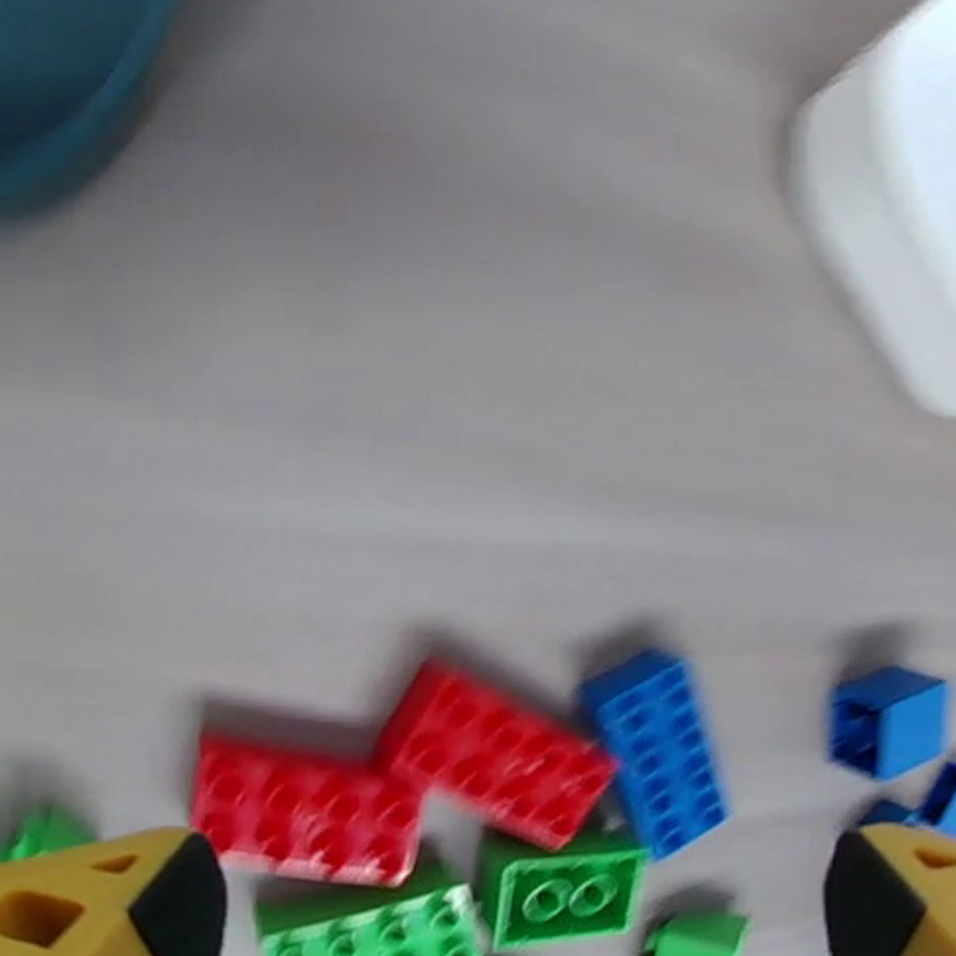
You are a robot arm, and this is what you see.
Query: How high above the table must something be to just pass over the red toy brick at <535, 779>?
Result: It reaches 2.1 centimeters.
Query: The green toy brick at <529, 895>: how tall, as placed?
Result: It's 2.3 centimeters tall.
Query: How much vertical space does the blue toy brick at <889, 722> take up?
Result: Its top is 3.2 centimeters up.
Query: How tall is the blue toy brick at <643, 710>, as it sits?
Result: It stands 2.2 centimeters high.
